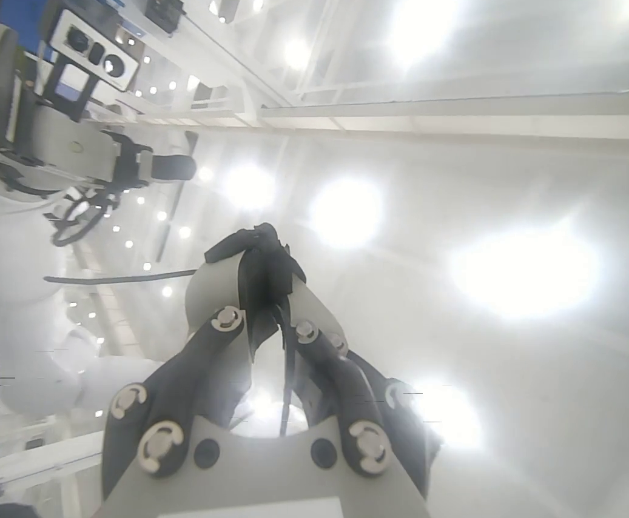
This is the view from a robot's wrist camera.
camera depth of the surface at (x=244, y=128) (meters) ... 6.25
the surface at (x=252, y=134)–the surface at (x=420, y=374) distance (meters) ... 5.97
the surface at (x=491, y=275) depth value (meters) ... 4.90
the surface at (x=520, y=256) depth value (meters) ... 4.80
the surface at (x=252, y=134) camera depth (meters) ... 6.08
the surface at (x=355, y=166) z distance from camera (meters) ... 5.43
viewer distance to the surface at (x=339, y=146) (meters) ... 5.54
